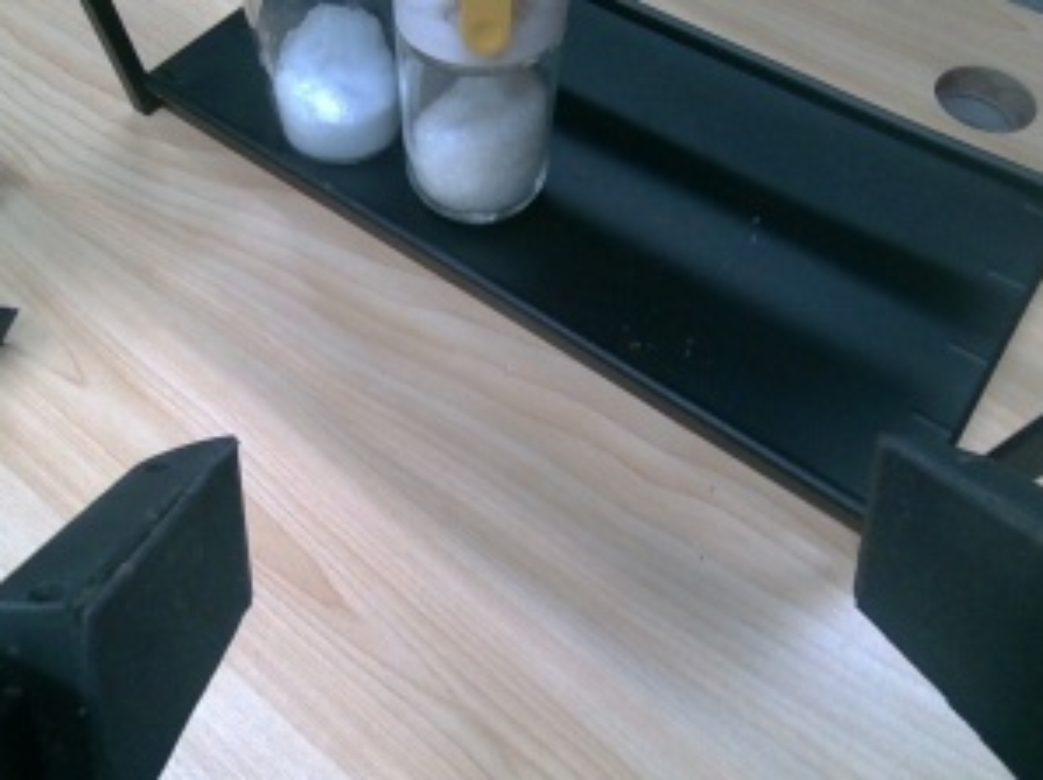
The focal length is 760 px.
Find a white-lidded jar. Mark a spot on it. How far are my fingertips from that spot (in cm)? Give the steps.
Where the fingertips would meet: at (538, 478), depth ≈ 11.2 cm
White-lidded jar: at (477, 43), depth ≈ 23.0 cm
Ahead = object depth - fingertip depth = 23.0 - 11.2 = 11.8 cm
Right of the fingertips ≈ -0.9 cm
Down from the fingertips ≈ -12.4 cm
Distance = sqrt(ahead^2 + right^2 + down^2) = sqrt(11.8^2 + (-0.9)^2 + (-12.4)^2) = 17.1 cm
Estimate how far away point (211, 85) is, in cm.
36.6
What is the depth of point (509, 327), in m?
0.319
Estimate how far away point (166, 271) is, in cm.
33.2
